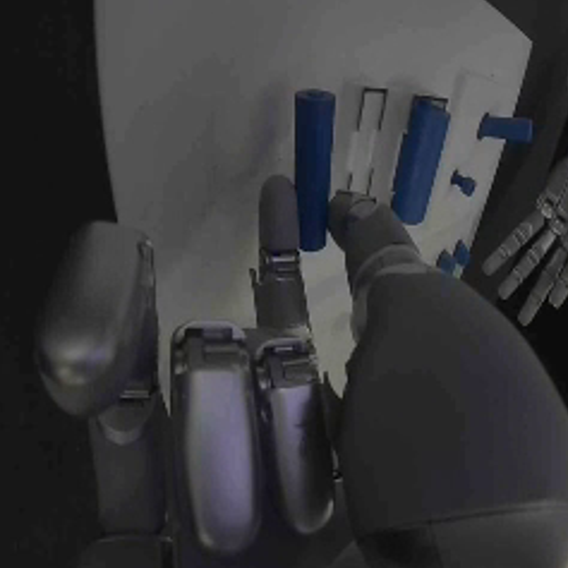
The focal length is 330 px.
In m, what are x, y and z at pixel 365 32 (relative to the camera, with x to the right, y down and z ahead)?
(0.039, -0.107, 0.146)

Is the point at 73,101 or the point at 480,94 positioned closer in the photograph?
the point at 73,101

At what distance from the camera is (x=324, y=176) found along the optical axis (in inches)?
5.29

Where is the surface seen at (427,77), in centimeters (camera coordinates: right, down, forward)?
(9.3, -11.3, 18.6)

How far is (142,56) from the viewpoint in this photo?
10.1 cm

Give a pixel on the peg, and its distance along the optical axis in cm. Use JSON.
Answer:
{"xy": [315, 159], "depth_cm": 12.9}

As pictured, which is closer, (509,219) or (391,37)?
(391,37)

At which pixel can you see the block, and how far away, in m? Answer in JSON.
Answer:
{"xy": [420, 159], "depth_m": 0.174}

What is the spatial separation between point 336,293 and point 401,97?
0.355 feet

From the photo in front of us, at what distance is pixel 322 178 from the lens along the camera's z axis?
134 mm

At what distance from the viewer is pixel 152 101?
110 millimetres

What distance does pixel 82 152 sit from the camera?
10.6 cm

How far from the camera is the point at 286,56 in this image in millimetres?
132

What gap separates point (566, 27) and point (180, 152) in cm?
55.9

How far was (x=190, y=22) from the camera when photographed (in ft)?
0.343

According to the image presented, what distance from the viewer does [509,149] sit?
0.336 meters

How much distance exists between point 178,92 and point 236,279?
0.082 metres

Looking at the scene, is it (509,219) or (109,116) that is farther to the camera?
(509,219)

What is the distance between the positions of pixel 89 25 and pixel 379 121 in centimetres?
14.4
